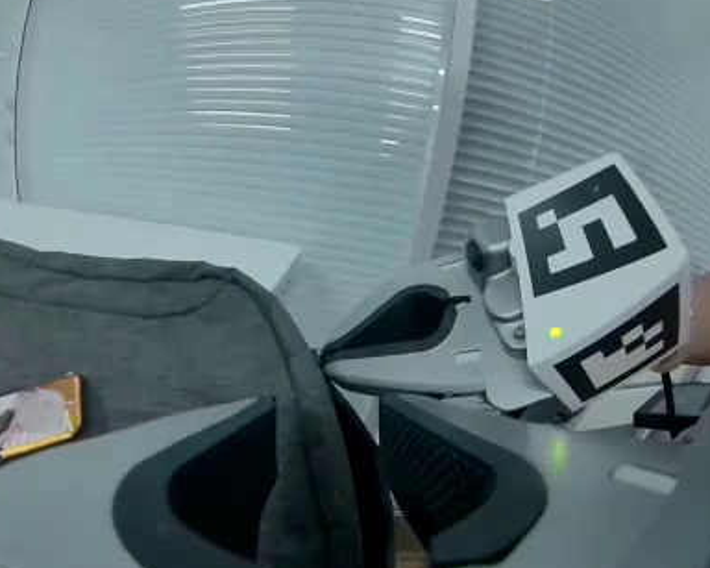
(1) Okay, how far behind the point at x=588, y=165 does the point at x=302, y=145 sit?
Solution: Around 33.9 centimeters.
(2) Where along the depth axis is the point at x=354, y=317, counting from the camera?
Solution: Around 19.2 centimeters.
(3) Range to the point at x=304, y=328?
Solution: Around 58.5 centimeters.
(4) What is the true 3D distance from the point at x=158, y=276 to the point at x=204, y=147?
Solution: Around 36.9 centimeters.
